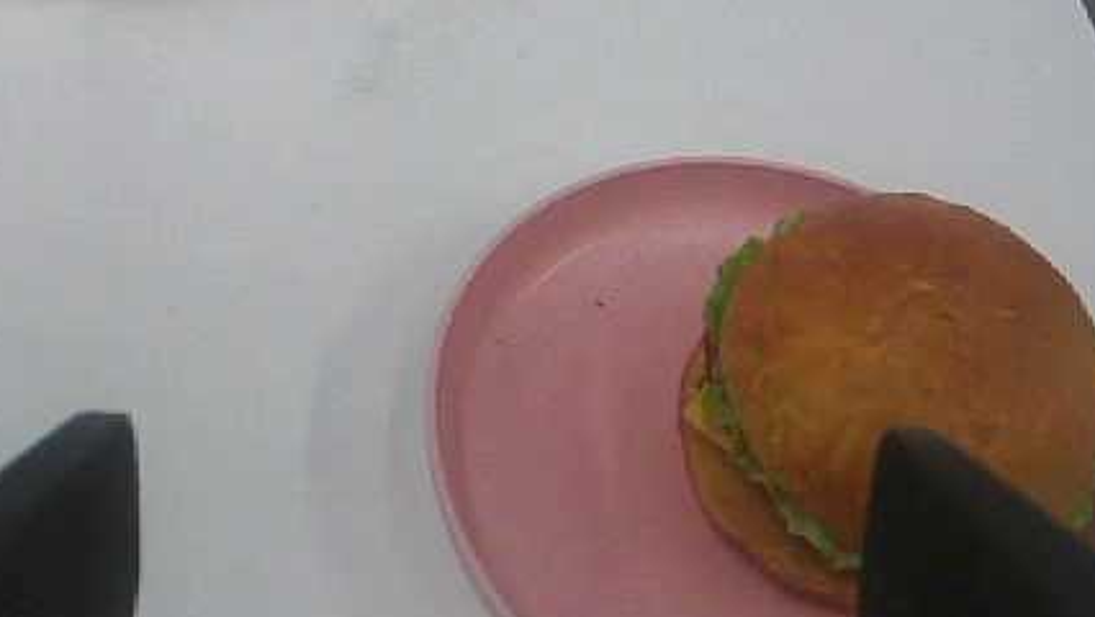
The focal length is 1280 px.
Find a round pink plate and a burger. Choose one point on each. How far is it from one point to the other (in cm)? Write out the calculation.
Round pink plate: pixel (559, 430), depth ≈ 39.2 cm
Burger: pixel (900, 366), depth ≈ 30.9 cm
Offset in the image plane ≈ 8.6 cm
Depth offset = 39.2 − 30.9 = 8.3 cm
Straight-line distance = √(offset in the image plane² + depth offset²) = √(8.6² + 8.3²) = 12.0 cm
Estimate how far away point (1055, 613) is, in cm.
9.1
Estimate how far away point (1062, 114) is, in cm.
51.9
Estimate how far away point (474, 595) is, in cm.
36.2
